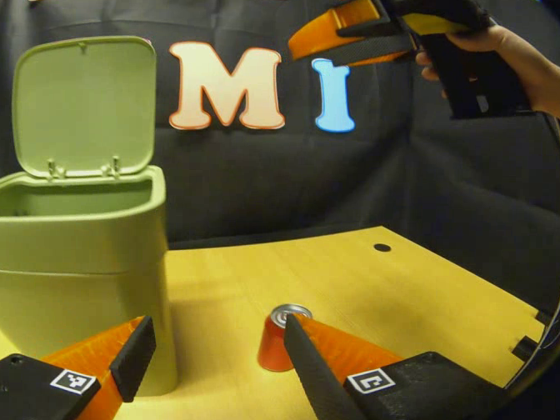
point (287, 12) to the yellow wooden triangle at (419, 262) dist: not found
